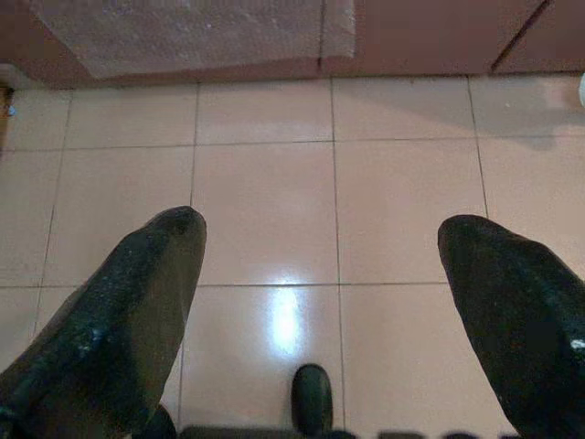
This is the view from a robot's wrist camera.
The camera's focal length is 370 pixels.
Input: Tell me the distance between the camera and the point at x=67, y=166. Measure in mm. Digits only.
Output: 778
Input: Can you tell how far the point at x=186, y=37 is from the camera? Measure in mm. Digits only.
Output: 614
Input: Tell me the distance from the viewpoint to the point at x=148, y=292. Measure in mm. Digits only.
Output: 65
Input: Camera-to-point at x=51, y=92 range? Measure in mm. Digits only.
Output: 825
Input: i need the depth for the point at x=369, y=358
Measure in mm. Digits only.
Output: 649
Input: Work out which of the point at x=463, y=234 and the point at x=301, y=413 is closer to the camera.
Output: point at x=463, y=234
